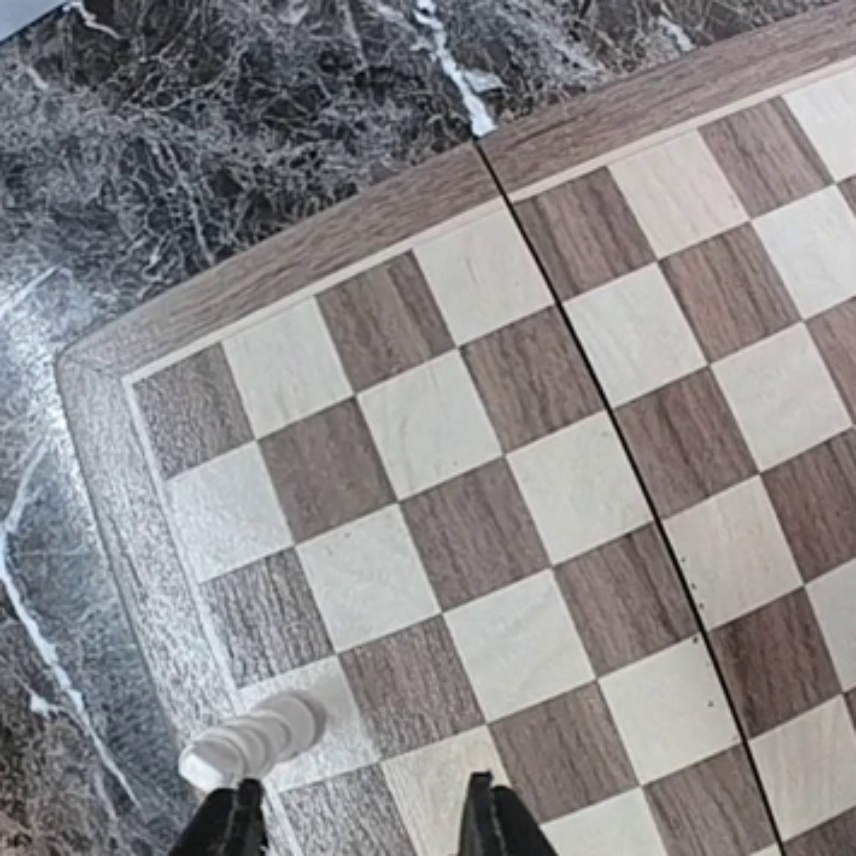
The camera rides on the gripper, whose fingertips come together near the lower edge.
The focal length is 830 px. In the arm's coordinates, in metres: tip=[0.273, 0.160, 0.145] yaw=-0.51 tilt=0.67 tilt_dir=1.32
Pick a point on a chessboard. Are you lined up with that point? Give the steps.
Chessboard: at (683, 488)
Where the gripper would land if it went straight down: (451, 694)
Error right in the picture ≈ 0.059 m
Error up in the picture ≈ 0.049 m
Picture right, in the arm's axes = (cos(yaw), sin(yaw)) = (cos(-0.51), sin(-0.51)) = (0.873, -0.488)
Picture up, in the arm's axes = (-sin(yaw), cos(yaw)) = (0.488, 0.873)
Move = error right × picture right + error up × picture up = 0.059 × (0.873, -0.488) + 0.049 × (0.488, 0.873) = (0.075, 0.014) m
Target = tip + move = (0.273, 0.160) + (0.075, 0.014) = (0.348, 0.174) m
Distance to move = √(0.075² + 0.014²) = 0.076 m
Lined up (within 0.02 m)? 0.076 ≥ 0.02, so no
